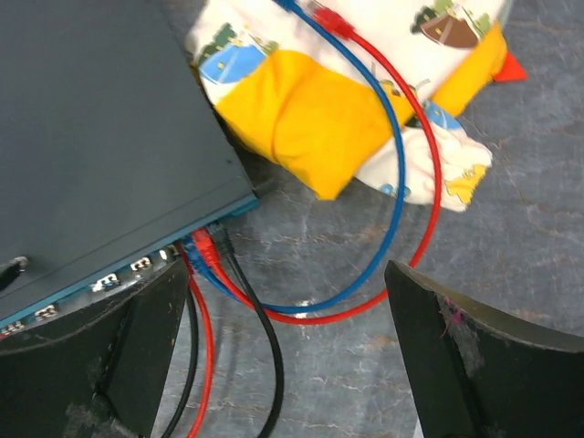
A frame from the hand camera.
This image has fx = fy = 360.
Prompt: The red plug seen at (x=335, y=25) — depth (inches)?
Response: 11.2

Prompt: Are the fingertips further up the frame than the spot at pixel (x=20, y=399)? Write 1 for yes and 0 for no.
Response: 1

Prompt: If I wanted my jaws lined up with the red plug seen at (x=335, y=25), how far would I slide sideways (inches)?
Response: right by 1.6

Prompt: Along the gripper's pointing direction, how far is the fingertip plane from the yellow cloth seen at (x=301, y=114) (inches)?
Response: 6.6

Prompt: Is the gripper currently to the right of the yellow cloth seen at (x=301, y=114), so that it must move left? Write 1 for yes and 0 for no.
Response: 0

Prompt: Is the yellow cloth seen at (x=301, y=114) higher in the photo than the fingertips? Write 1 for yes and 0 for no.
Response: 1

